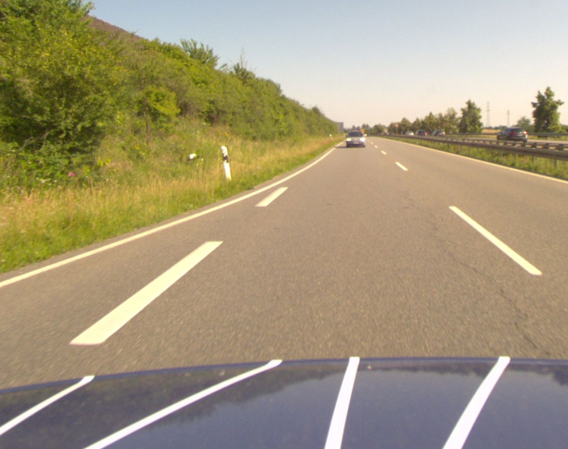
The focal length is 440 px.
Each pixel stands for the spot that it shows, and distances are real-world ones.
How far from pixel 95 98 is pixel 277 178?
614cm

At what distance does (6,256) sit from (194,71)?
20.7 m

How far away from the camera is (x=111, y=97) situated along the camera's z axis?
13.1m

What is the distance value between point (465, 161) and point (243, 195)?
1278 cm

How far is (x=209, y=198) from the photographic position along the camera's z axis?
10.9 metres

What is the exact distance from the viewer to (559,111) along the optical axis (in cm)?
5238

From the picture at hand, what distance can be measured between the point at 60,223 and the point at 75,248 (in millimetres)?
1504

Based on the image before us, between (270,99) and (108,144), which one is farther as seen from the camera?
(270,99)

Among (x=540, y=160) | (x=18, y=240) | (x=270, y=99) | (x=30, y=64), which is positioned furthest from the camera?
(x=270, y=99)

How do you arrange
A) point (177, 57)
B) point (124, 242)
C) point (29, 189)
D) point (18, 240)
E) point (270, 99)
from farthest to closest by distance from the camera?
1. point (270, 99)
2. point (177, 57)
3. point (29, 189)
4. point (124, 242)
5. point (18, 240)

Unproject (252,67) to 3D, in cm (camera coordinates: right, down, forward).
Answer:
(-276, -1371, 3807)

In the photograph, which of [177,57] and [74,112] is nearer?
[74,112]

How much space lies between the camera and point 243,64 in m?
37.9

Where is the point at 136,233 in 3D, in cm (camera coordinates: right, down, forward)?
(-245, 10, 829)

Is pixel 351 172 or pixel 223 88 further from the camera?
pixel 223 88

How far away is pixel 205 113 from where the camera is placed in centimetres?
2592

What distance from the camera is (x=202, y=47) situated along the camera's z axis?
29.7m

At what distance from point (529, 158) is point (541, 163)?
1.67 metres

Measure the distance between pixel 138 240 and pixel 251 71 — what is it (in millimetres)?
32540

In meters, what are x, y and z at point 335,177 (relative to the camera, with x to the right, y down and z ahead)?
(1.86, -1.68, 15.70)

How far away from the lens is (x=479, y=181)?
12.8m

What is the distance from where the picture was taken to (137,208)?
8868 mm

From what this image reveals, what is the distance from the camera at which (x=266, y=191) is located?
13.1 m
